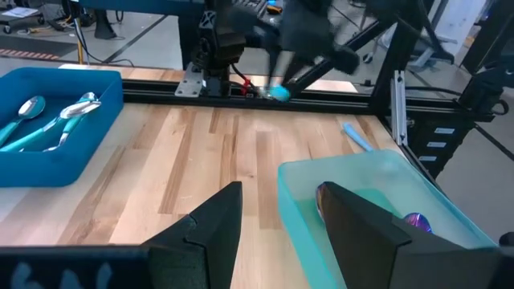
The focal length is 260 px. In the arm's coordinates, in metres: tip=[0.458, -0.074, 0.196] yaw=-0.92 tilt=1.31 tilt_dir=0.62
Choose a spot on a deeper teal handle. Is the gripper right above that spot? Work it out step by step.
Deeper teal handle: pixel (30, 137)
Spot straight below the gripper: below the picture
Gap right in the picture: about -0.322 m
Gap up in the picture: about 0.226 m
Picture right, in the arm's axes = (cos(yaw), sin(yaw)) = (cos(-0.92), sin(-0.92)) = (0.606, -0.796)
Picture up, in the arm's axes = (-sin(yaw), cos(yaw)) = (0.796, 0.606)
Move = gap right * picture right + gap up * picture up = -0.322 * (0.606, -0.796) + 0.226 * (0.796, 0.606) = (-0.015, 0.393) m
New position = tip + move = (0.458, -0.074) + (-0.015, 0.393) = (0.443, 0.319) m
Distance to move = sqrt((-0.015)^2 + 0.393^2) = 0.393 m
Lined up (within 0.02 m)? 0.393 >= 0.02, so no
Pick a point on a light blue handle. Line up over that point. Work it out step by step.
Light blue handle: pixel (350, 132)
Spot straight below the gripper: below the picture
Gap right in the picture: about 0.185 m
Gap up in the picture: about 0.359 m
Picture right, in the arm's axes = (cos(yaw), sin(yaw)) = (cos(-0.92), sin(-0.92)) = (0.606, -0.796)
Picture up, in the arm's axes = (-sin(yaw), cos(yaw)) = (0.796, 0.606)
Move = gap right * picture right + gap up * picture up = 0.185 * (0.606, -0.796) + 0.359 * (0.796, 0.606) = (0.398, 0.070) m
New position = tip + move = (0.458, -0.074) + (0.398, 0.070) = (0.856, -0.004) m
Distance to move = sqrt(0.398^2 + 0.070^2) = 0.404 m
Lined up already (within 0.02 m)? 0.404 >= 0.02, so no
